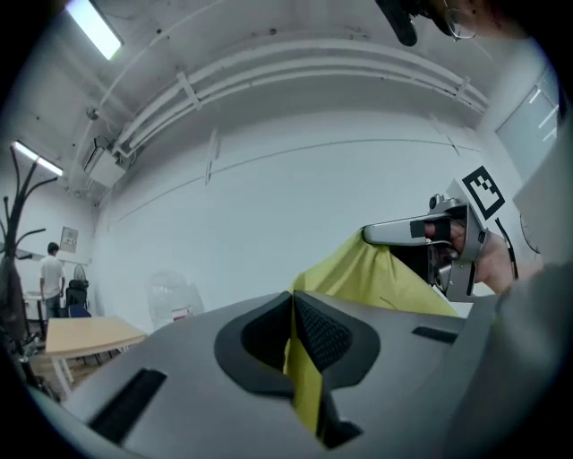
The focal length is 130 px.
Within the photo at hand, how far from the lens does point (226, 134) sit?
1.169m

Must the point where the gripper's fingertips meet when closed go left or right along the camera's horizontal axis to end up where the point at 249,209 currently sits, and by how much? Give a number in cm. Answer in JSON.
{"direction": "left", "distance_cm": 26.3}

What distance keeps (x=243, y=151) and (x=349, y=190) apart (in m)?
0.904

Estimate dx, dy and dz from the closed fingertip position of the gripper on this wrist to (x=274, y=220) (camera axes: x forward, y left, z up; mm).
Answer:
(715, 89, 94)

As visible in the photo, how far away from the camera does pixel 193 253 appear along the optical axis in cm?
85.5

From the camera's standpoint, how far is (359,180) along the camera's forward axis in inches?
31.98

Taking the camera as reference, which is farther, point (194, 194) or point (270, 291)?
point (194, 194)

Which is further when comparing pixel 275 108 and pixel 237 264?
pixel 275 108

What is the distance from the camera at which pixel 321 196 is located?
2.693ft

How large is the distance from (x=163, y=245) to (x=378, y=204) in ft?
5.548

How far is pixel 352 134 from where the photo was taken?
93.1 centimetres

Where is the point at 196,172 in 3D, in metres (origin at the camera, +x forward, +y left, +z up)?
(1.077, 0.856, 0.518)

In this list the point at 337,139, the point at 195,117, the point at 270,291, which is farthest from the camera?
the point at 195,117

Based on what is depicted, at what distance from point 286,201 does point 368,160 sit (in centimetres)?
67.7

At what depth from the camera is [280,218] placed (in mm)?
824

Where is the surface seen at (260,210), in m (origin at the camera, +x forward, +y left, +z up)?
(0.859, 0.179, 0.113)

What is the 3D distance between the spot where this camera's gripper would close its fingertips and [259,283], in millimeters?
703

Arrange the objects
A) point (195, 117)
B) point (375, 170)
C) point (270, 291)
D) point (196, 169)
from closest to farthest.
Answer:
point (270, 291) → point (375, 170) → point (196, 169) → point (195, 117)

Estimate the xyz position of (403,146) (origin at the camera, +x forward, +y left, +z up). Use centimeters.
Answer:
(83.8, -99.1, 69.5)

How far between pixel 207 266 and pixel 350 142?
1409 mm

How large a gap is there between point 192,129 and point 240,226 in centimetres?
174.2

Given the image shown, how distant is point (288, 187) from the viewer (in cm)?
87.4

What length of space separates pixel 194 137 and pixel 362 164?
185.2 centimetres

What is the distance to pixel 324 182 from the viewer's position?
845 mm

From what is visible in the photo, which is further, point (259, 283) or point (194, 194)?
point (194, 194)

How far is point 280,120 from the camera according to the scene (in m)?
1.098

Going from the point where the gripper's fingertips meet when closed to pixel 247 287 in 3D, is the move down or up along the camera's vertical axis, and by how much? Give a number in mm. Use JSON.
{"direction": "down", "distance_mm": 299}
